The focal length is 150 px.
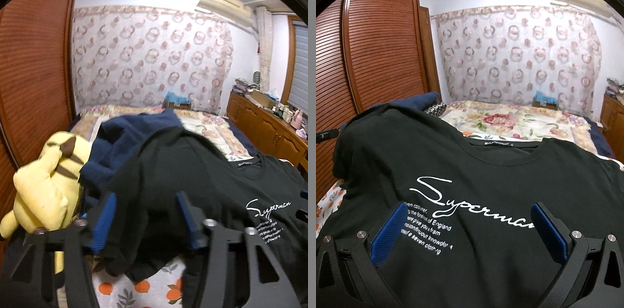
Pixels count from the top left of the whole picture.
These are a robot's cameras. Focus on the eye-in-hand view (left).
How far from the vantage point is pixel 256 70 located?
158.1 centimetres

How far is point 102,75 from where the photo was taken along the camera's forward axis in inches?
62.16

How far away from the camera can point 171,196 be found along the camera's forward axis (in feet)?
0.451

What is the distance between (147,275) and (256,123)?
5.987 feet

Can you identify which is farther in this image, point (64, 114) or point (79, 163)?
point (64, 114)

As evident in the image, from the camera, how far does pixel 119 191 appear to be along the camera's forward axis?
0.408 ft

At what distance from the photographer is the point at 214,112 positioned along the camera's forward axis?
1.973 metres

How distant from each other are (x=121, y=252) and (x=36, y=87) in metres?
0.805

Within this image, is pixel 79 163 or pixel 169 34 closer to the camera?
pixel 79 163

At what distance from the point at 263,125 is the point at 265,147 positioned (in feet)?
0.778

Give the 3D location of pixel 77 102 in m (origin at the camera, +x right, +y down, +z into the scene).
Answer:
(-1.037, -0.723, 1.738)

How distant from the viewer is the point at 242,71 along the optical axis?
1618 mm

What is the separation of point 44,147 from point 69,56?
79.9cm

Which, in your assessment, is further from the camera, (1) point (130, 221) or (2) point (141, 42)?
(2) point (141, 42)

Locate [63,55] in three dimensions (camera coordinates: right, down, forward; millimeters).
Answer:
(-594, -679, 679)

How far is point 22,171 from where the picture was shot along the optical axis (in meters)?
0.243

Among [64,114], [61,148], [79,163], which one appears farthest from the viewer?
[64,114]

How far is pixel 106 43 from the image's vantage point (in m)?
1.333

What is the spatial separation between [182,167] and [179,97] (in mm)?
1816

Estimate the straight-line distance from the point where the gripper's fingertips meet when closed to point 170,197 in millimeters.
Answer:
25

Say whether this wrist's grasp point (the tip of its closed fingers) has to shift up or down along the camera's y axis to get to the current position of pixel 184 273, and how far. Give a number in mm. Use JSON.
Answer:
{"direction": "down", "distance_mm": 111}

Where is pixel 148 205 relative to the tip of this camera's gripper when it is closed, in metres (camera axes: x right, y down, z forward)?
(0.003, 0.008, -0.001)

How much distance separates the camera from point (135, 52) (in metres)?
1.464

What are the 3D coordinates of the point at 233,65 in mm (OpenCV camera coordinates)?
(1141, -1264, 1577)

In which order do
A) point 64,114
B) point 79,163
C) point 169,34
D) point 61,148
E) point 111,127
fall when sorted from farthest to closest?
point 169,34 > point 64,114 > point 79,163 > point 61,148 > point 111,127

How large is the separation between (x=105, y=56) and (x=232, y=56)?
170.1 cm

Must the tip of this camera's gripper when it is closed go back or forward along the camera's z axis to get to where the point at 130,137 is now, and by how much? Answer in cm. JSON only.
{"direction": "forward", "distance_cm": 7.1}
